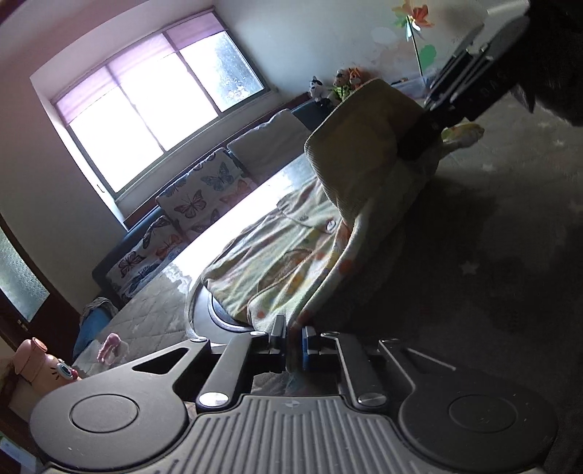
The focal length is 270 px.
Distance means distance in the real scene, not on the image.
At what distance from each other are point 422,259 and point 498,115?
34.3 centimetres

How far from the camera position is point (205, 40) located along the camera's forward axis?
222.0 cm

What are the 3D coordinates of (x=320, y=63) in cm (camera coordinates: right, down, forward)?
(23.7, -171.2, 196.3)

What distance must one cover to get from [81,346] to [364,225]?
58.76 inches

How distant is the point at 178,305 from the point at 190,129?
2689 millimetres

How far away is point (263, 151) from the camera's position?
1.88 metres

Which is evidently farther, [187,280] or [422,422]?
[187,280]

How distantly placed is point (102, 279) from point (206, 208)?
3.031 feet

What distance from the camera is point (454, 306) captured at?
0.15 metres

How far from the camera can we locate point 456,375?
0.201 ft

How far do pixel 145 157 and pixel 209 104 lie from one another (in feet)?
2.92

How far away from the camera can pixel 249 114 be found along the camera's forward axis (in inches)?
102.79

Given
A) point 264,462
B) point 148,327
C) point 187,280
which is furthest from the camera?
point 187,280

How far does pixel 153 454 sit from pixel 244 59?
3451 mm

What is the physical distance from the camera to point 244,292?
11.47 inches

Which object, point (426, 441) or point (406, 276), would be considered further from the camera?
point (406, 276)

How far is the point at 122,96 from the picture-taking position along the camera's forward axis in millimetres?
1991

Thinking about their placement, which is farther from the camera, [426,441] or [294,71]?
[294,71]

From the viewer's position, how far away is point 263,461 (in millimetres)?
39

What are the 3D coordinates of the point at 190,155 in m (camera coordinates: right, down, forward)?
(-1.023, -0.997, 2.411)

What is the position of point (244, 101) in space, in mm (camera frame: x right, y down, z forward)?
(-554, -1714, 2625)

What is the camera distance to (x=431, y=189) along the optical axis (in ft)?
0.84

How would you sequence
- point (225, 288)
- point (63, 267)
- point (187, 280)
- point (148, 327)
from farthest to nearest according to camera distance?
point (63, 267)
point (187, 280)
point (148, 327)
point (225, 288)
